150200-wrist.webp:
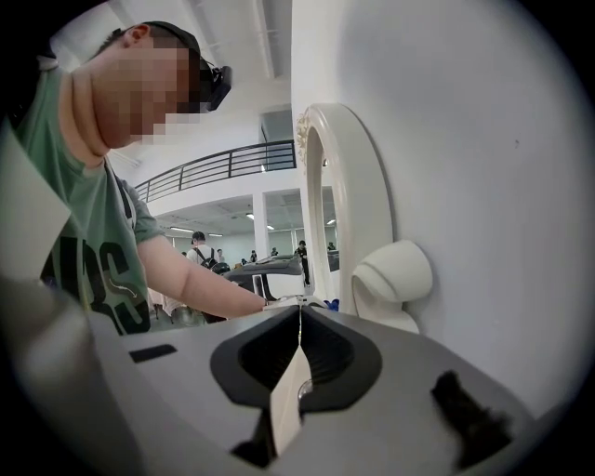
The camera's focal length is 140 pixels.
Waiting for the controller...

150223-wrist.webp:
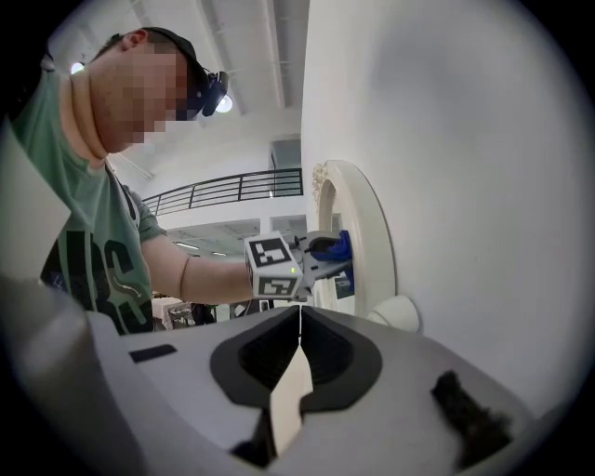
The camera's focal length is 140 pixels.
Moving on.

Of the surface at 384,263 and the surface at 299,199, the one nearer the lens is the surface at 384,263.
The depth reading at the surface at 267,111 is 330 cm.
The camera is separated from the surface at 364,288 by 18 cm.
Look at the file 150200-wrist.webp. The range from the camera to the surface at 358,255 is 16 cm.
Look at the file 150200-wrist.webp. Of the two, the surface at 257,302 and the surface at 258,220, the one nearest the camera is the surface at 257,302.
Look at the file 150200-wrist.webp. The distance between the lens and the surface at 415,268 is 11 cm.
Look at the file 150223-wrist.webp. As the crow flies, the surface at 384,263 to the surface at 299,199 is 294 cm.
